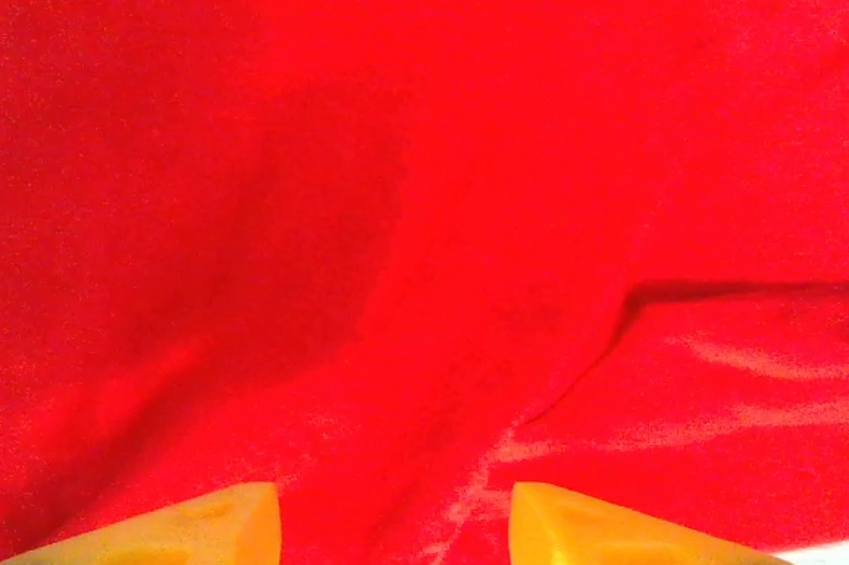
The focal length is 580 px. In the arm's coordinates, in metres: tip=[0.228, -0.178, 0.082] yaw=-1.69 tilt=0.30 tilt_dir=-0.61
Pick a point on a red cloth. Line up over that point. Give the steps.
Red cloth: at (394, 232)
Going straight down, the gripper lands at: (362, 395)
Error right in the image ≈ 0.008 m
Error up in the image ≈ 0.042 m
Image right, in the arm's axes = (cos(yaw), sin(yaw)) = (cos(-1.69), sin(-1.69)) = (-0.119, -0.993)
Image up, in the arm's axes = (-sin(yaw), cos(yaw)) = (0.993, -0.119)
Move = error right × image right + error up × image up = 0.008 × (-0.119, -0.993) + 0.042 × (0.993, -0.119) = (0.041, -0.013) m
Goal = tip + move = (0.228, -0.178) + (0.041, -0.013) = (0.269, -0.191) m
Length of the move = √(0.041² + (-0.013)²) = 0.043 m
Lined up to begin with (within 0.02 m)? 0.043 ≥ 0.02, so no
